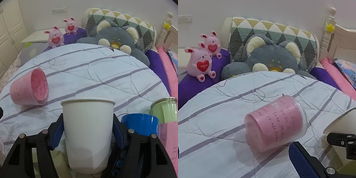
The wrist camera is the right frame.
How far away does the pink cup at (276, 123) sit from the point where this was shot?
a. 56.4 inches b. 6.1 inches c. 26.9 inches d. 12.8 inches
b
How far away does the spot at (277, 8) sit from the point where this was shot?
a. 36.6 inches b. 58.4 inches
a
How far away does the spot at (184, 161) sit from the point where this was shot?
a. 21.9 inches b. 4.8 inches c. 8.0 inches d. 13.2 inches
b
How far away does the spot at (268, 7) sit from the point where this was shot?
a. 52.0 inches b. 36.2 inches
b
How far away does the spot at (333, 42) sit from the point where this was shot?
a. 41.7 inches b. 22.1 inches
a
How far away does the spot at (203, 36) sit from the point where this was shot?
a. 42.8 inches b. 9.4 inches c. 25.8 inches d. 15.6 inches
c
